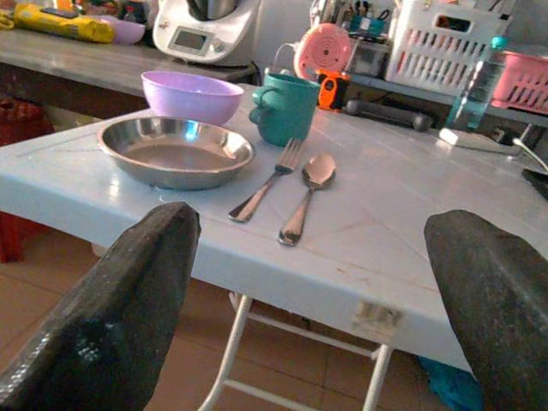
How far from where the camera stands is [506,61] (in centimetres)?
79.6

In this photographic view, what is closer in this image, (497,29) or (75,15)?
(497,29)

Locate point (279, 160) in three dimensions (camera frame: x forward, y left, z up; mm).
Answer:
(433, -6, 50)

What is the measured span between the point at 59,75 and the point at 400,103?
812 mm

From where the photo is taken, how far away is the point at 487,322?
0.072 metres

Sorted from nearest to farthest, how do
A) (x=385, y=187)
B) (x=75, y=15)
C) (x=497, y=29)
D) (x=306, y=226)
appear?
(x=306, y=226), (x=385, y=187), (x=497, y=29), (x=75, y=15)

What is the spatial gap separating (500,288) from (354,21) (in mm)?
1098

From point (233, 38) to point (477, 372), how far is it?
1.092 meters

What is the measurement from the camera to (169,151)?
0.406m

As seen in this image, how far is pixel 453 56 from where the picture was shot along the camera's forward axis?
83.6 centimetres

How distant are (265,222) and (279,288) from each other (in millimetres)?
67

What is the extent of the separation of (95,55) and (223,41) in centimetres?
35.1

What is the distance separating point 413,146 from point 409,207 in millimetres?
321

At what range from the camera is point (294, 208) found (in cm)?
35.1

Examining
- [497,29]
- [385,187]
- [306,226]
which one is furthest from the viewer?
[497,29]

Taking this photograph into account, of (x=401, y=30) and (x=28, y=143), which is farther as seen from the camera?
(x=401, y=30)

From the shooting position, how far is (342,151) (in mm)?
560

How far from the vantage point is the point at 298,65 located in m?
0.880

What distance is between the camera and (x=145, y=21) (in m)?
1.302

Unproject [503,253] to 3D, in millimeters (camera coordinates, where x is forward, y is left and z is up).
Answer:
(72, -48, -11)

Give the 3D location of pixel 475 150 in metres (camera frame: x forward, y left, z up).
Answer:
(0.775, -0.446, 0.112)

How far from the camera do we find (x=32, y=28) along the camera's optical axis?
1065 millimetres
